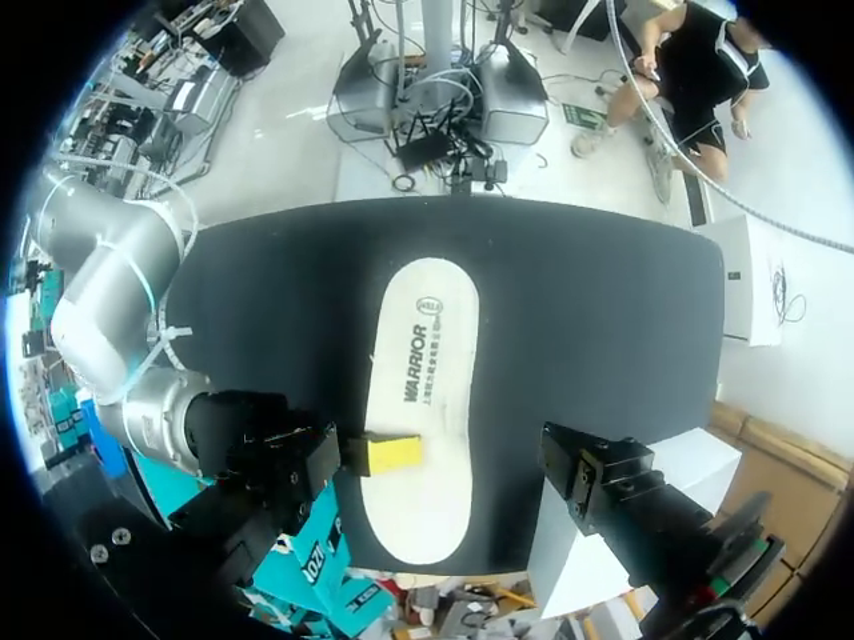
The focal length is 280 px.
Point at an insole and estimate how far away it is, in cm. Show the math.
Location: (416, 506)
Opposite edges: (367, 409), (467, 413)
Apparent size = sqrt((467 - 367)^2 + (413 - 409)^2) = 100 px
Actual size: about 6.8 cm
Depth = focal length * actual size / apparent size = 280 * 6.8 / 100 = 19.0 cm
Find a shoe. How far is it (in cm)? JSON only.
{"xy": [585, 143], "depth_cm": 96.2}
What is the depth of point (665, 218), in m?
1.01
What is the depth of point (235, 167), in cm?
98.6
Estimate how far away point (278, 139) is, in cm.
97.7
